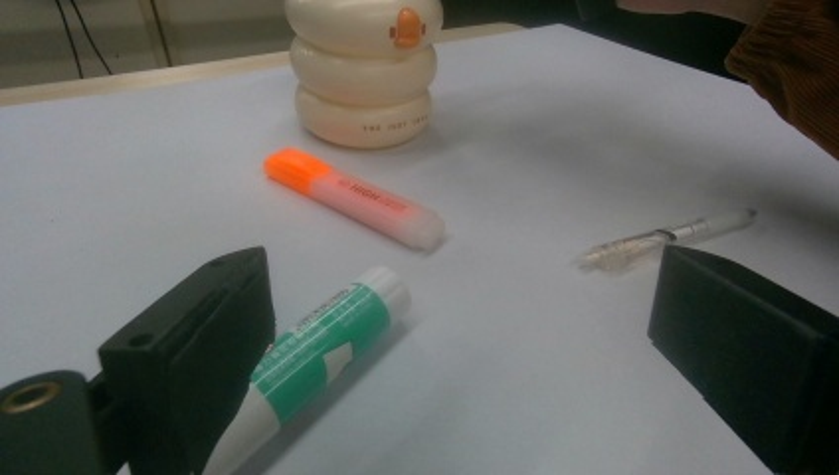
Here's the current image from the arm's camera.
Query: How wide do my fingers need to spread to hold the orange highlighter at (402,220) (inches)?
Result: Around 0.9 in across.
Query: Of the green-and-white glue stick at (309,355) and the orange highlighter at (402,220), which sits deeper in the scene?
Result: It would be the orange highlighter.
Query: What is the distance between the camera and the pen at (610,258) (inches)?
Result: Depth: 9.3 in.
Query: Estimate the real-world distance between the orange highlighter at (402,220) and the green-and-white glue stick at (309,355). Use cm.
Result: Somewhere around 9.8 cm.
